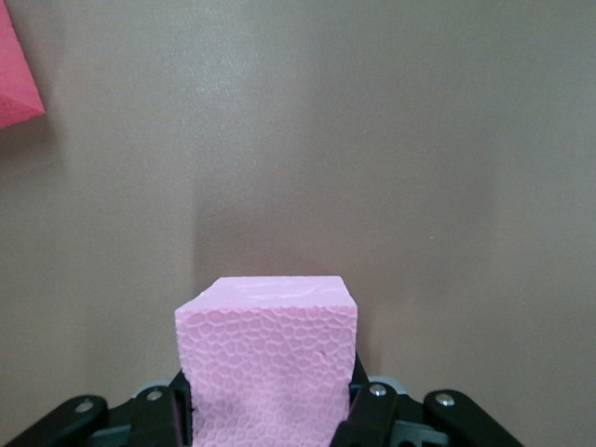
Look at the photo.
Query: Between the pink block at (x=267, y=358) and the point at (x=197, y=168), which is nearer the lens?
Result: The pink block at (x=267, y=358) sits closer.
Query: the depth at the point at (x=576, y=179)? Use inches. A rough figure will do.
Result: Roughly 7 inches.
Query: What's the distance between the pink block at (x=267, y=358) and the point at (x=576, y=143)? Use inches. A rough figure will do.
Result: Roughly 7 inches.
